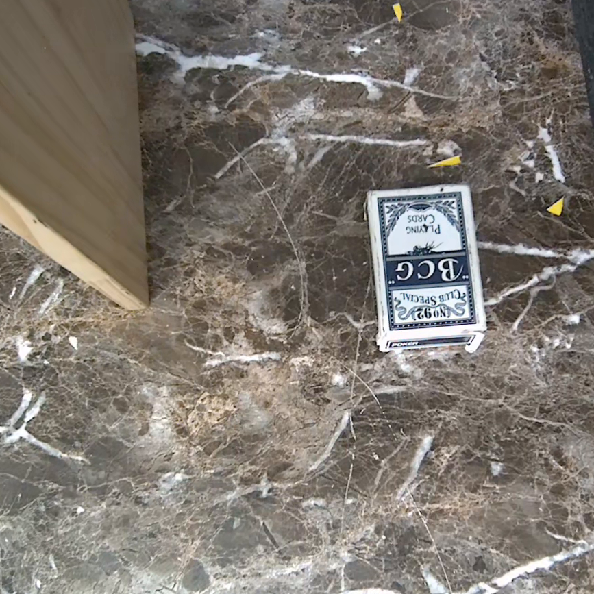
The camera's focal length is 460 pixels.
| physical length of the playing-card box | 94 mm |
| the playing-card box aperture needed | 65 mm |
